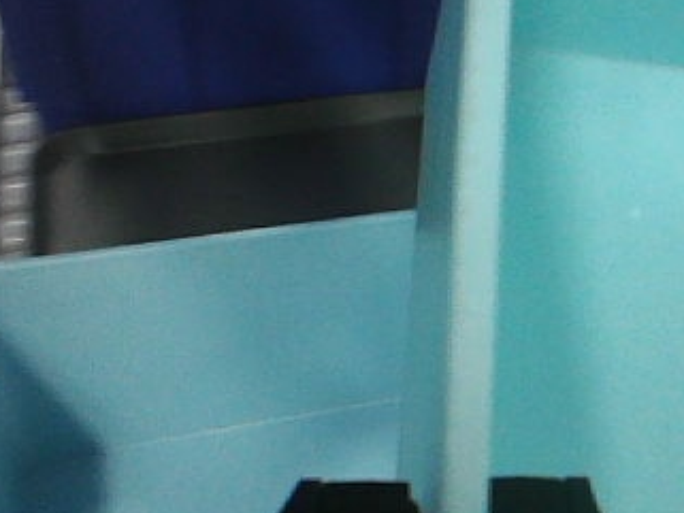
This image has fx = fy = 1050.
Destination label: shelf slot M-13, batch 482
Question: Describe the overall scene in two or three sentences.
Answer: This is a close, slightly blurry view of smooth light blue and turquoise panels, with a pale upright edge dividing the left side from the right. Behind the panels at the upper left is a dark gray, tray-like surface with a rounded corner, and dark blue fabric hangs above it. Two black gripper tips poke in at the bottom edge.

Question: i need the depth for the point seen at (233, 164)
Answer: 64.1 cm

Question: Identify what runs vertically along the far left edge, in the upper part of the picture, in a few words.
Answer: A ridged, silvery-gray strip

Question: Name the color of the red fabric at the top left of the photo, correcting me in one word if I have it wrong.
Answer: Blue

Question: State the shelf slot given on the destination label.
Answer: The shelf slot on the label is M-13.

